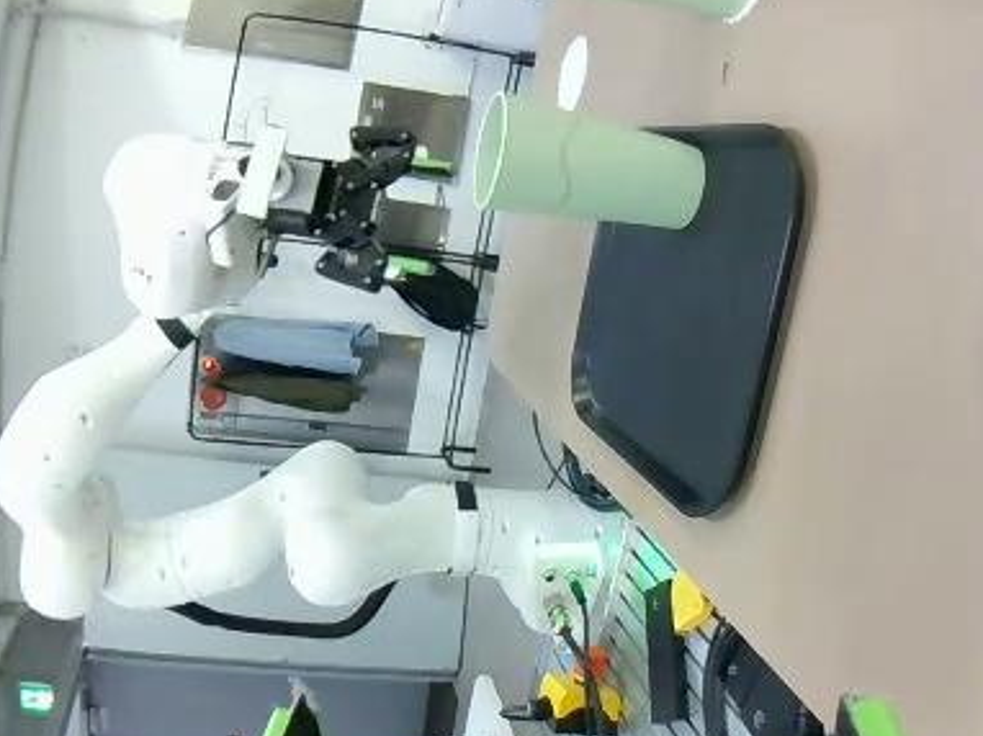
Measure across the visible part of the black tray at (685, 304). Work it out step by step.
Actual size ≈ 26.4 cm
Edges: (648, 481), (719, 128)
Size in the image = √((719 − 648)² + (481 − 128)²) = 360 px
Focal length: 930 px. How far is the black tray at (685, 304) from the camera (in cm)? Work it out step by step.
Depth = focal length × actual size ÷ size in the image = 930 × 26.4 ÷ 360 = 68.2 cm
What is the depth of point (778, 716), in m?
0.750
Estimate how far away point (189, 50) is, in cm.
377.7
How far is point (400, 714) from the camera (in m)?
5.264
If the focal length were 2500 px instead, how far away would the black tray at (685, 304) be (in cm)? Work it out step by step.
Depth = focal length × actual size ÷ size in the image = 2500 × 26.4 ÷ 360 = 183.3 cm
